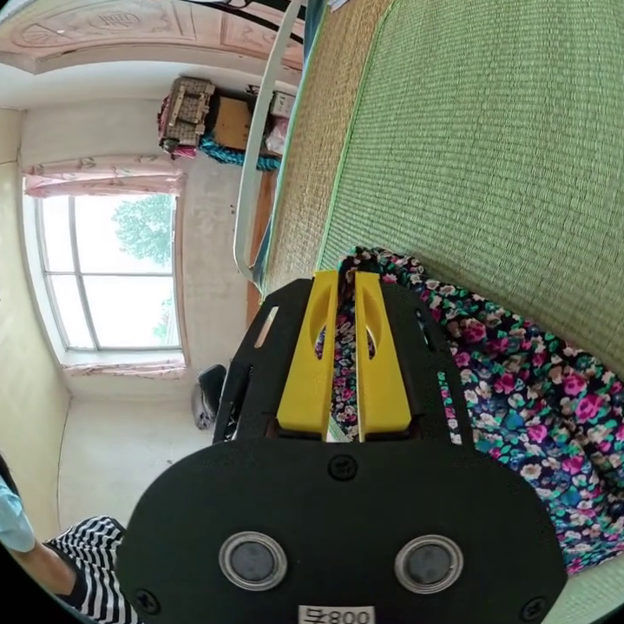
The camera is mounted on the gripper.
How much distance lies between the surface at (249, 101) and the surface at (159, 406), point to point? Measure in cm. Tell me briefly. Estimated: 432.9 centimetres.
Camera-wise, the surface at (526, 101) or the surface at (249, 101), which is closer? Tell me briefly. the surface at (526, 101)
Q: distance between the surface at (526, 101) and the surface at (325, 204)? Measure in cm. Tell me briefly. Around 33.3 centimetres.
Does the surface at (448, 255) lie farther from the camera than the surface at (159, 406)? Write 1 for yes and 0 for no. 0
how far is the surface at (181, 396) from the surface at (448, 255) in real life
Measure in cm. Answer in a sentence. I get 446.7 centimetres.
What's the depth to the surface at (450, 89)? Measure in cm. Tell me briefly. 15.1 centimetres.
